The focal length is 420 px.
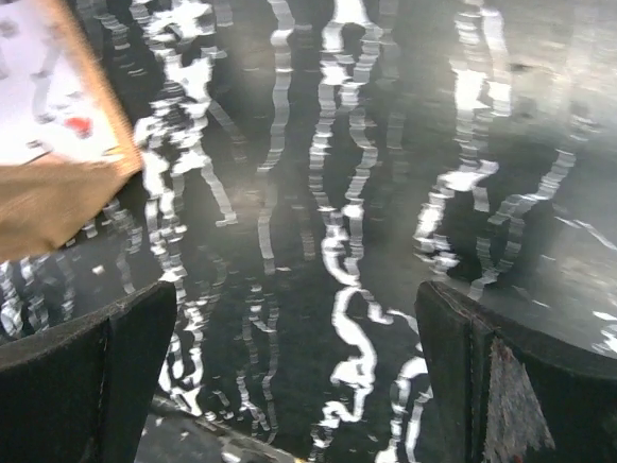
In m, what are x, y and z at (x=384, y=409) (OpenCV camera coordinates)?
(0.044, 0.103, 0.238)

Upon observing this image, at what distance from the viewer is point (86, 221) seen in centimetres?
31.6

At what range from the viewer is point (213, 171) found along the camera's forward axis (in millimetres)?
256

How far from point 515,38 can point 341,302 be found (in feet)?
0.498

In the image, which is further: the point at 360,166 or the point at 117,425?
the point at 360,166

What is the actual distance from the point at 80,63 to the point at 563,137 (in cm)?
29.0

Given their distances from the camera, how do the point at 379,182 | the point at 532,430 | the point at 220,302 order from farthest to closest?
the point at 220,302 → the point at 379,182 → the point at 532,430

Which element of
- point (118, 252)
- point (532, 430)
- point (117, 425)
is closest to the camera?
point (532, 430)

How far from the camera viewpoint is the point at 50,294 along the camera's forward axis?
1.206 ft

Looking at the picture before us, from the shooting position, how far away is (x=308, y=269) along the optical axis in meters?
0.241

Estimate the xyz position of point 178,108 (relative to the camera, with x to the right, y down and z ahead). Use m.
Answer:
(-0.079, -0.075, 0.258)

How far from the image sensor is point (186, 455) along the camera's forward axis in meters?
0.333

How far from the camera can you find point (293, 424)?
27.3 cm

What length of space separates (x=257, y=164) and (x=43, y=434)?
18.2 centimetres

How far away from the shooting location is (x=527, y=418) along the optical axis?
0.074 metres

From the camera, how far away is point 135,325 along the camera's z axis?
11.6cm

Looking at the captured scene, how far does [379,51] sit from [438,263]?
10.6cm

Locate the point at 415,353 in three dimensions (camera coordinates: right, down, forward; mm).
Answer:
(58, 66, 222)

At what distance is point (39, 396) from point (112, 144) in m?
0.236

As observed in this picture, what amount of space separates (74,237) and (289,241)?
0.643 ft

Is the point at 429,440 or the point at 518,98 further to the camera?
the point at 429,440

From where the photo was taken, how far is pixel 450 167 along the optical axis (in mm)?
193

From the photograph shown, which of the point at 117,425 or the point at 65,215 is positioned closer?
the point at 117,425
